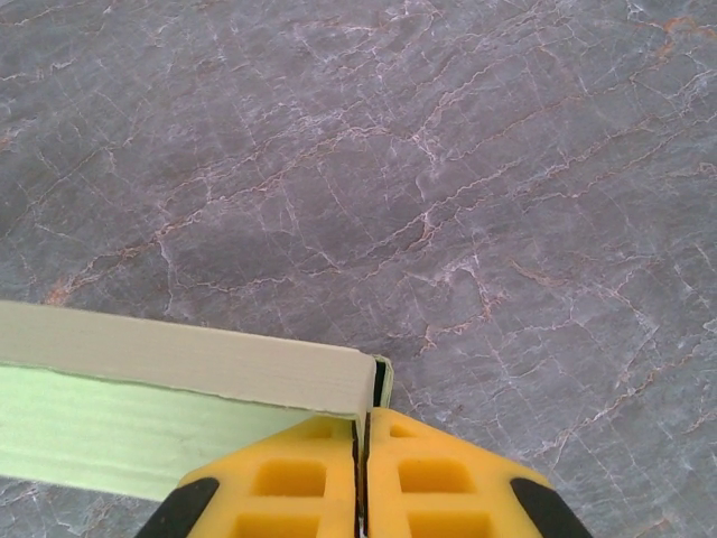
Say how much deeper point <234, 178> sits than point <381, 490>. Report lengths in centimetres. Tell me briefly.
Something like 17.4 cm.
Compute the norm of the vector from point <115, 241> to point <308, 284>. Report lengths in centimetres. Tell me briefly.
Around 10.7 cm.
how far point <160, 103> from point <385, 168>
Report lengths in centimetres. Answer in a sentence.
I get 13.5 cm.
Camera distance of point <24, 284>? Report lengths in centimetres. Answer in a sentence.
The depth is 23.0 cm.
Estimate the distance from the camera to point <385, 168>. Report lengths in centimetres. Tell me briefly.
23.0 cm or so.
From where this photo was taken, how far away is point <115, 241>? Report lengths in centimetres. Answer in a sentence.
Its depth is about 23.2 cm.
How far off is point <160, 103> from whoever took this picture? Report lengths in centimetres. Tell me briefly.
24.8 cm or so.
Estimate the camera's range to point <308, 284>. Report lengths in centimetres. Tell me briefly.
22.0 cm from the camera.
